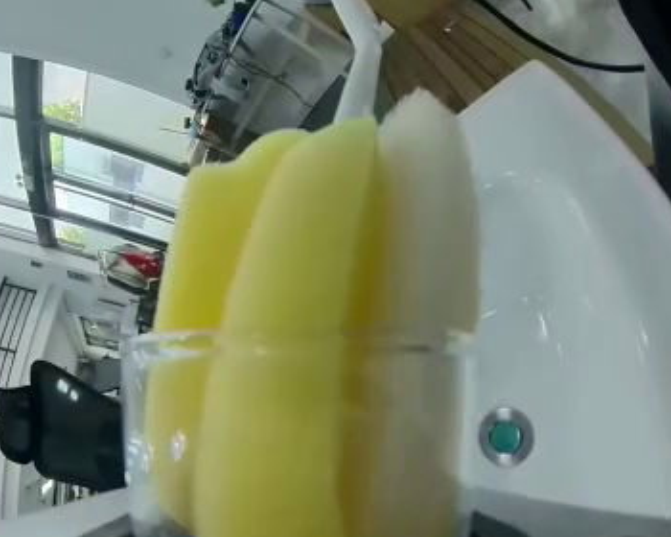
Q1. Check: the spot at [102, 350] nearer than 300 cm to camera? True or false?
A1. False

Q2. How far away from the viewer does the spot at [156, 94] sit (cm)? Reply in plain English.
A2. Measured from the camera, the spot at [156, 94] is 228 cm away.

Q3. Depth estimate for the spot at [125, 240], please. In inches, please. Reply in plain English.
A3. The spot at [125, 240] sits 148 in from the camera.

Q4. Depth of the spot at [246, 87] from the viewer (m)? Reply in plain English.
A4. In this image, the depth of the spot at [246, 87] is roughly 1.59 m.

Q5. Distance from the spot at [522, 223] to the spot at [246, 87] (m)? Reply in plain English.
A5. The distance from the spot at [246, 87] to the spot at [522, 223] is 1.82 m.

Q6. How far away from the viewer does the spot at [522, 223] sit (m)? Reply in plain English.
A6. The distance from the camera to the spot at [522, 223] is 0.26 m.

